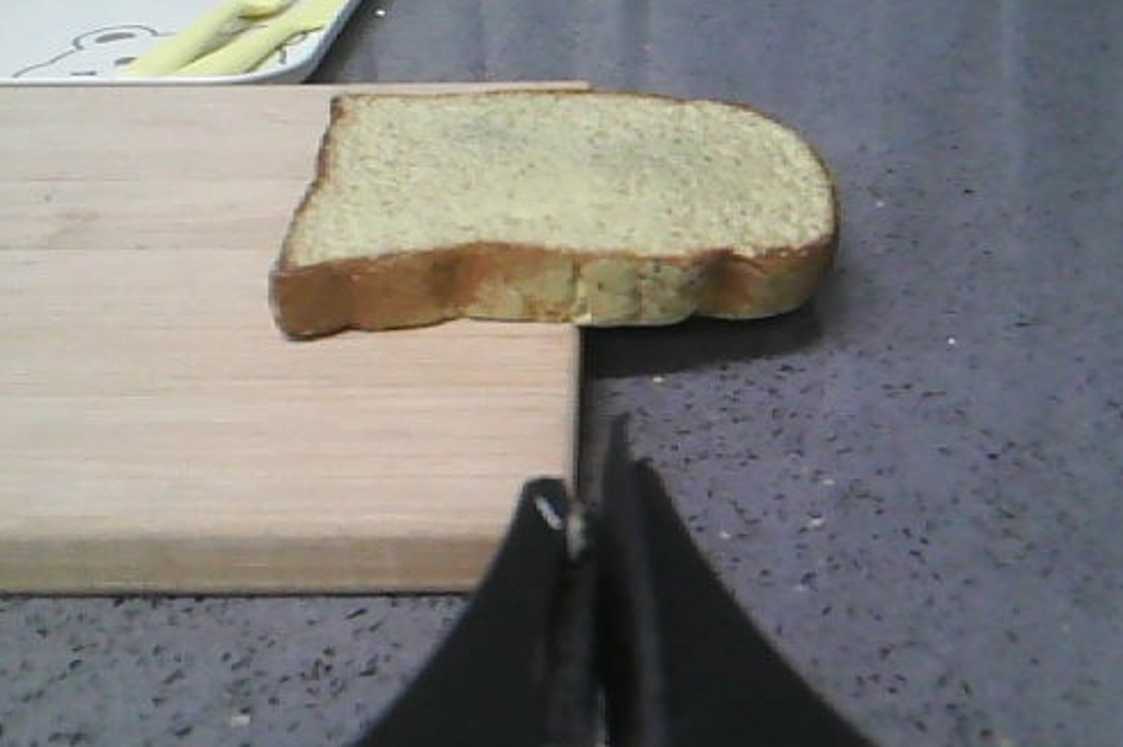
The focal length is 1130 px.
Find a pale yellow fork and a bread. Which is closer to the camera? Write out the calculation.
Pale yellow fork: at (214, 26), depth: about 50.1 cm
Bread: at (564, 209), depth: about 28.3 cm
Compare the depths: 28.3 < 50.1
Closer: bread
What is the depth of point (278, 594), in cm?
21.4
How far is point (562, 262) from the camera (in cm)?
26.2
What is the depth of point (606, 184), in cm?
29.8
